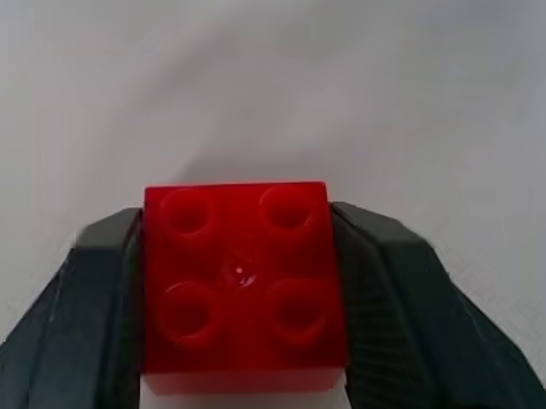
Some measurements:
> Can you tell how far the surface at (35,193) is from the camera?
11.1 cm
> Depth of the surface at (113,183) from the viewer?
11.3 cm
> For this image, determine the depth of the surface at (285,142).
11.9 cm
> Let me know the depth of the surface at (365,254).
7.7 cm
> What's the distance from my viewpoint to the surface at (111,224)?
8.4 cm
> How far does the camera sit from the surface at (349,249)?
8.3 cm
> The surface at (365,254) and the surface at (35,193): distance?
6.9 cm
